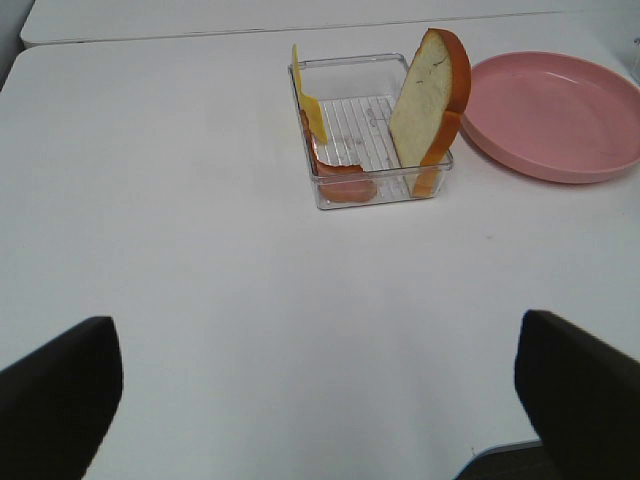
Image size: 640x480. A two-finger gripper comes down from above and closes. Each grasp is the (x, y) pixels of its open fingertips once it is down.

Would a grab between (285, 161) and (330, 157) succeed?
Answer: Yes

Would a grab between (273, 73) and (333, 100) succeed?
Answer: Yes

